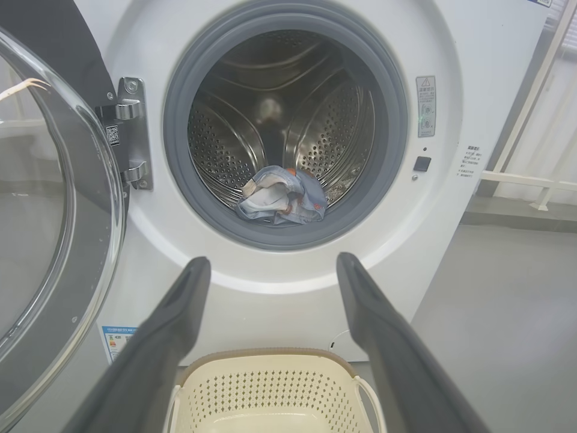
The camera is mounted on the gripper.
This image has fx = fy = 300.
[request] The clothes @ (282, 195) closer than 300 mm to the lens?
a) Yes
b) No
[reply] b)
[request] Depth to pixel (315, 198), please.
a) 1985 mm
b) 779 mm
c) 1243 mm
d) 488 mm
[reply] d)
[request] Which one's further back, pixel (383, 240) or pixel (59, 247)?
a) pixel (59, 247)
b) pixel (383, 240)
[reply] b)
